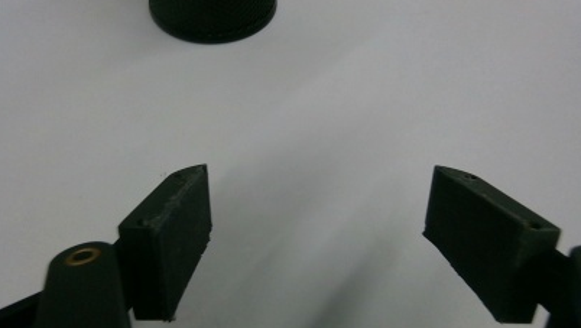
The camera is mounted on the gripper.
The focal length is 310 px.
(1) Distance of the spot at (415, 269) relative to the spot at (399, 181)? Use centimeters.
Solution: 4 centimeters.
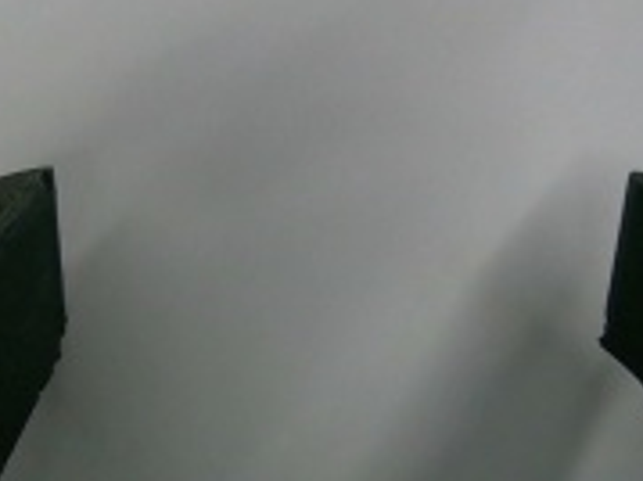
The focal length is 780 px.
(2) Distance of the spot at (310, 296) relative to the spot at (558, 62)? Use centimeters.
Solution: 6 centimeters.
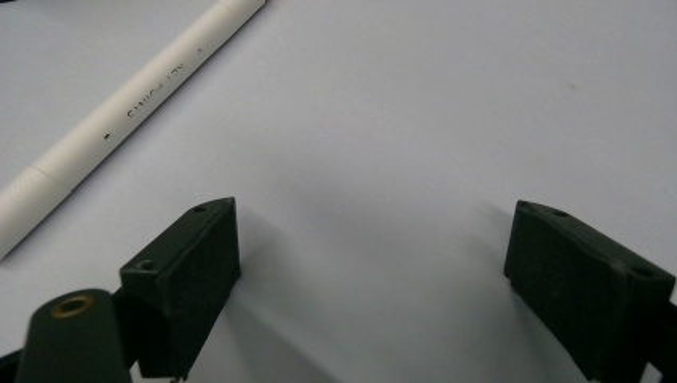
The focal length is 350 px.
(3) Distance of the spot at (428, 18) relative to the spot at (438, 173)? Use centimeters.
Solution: 8 centimeters.
